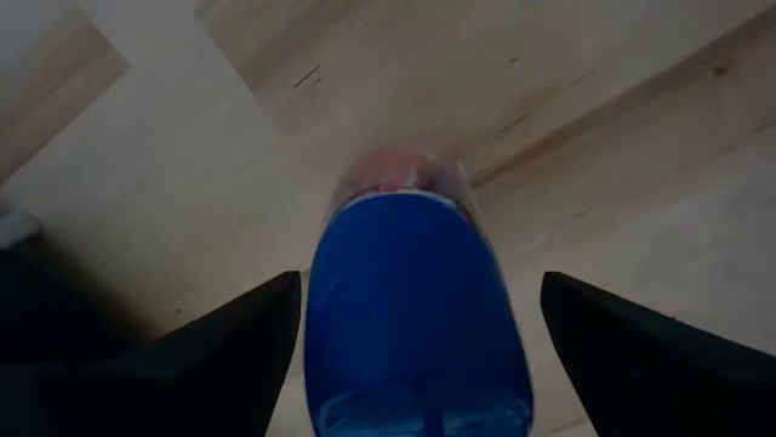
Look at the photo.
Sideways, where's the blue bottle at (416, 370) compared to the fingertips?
0.5 cm to the left

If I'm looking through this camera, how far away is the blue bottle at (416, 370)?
Around 7.0 cm

